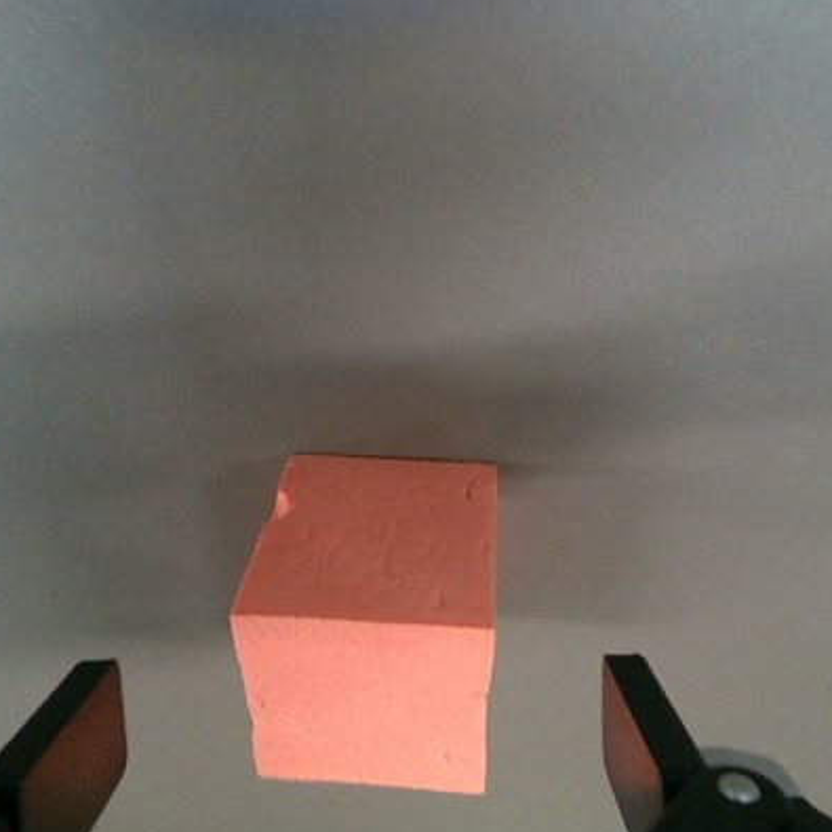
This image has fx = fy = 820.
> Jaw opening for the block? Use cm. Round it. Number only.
6
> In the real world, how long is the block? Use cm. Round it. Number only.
9
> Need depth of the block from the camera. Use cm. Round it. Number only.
19
